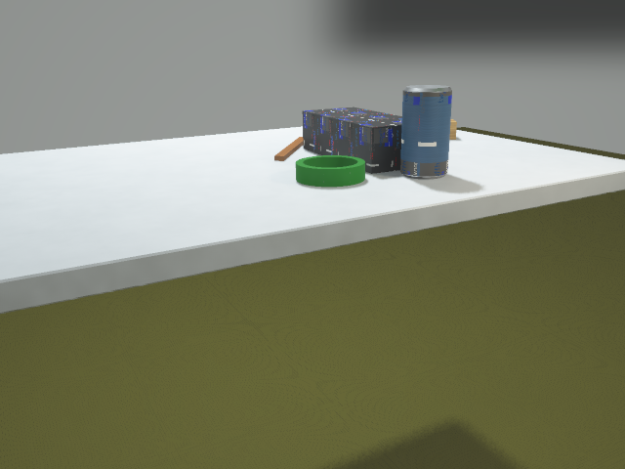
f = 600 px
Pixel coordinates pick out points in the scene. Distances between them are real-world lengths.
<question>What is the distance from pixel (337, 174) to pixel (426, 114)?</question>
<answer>about 14.3 centimeters</answer>
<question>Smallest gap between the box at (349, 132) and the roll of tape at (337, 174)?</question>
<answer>about 1.8 centimeters</answer>
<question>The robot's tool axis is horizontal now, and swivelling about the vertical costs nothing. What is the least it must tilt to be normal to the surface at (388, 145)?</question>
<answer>about 0°</answer>
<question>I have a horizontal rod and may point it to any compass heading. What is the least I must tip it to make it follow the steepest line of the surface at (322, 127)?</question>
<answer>about 90°</answer>
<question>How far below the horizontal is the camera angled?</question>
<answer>about 18°</answer>
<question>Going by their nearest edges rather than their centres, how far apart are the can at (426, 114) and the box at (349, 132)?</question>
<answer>about 0.8 centimeters</answer>
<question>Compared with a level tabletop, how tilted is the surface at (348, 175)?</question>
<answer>about 90°</answer>
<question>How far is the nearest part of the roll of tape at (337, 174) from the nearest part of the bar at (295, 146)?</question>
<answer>about 10.1 centimeters</answer>
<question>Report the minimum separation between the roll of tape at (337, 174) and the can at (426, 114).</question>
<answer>about 5.3 centimeters</answer>
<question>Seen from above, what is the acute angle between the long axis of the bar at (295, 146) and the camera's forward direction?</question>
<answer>about 11°</answer>
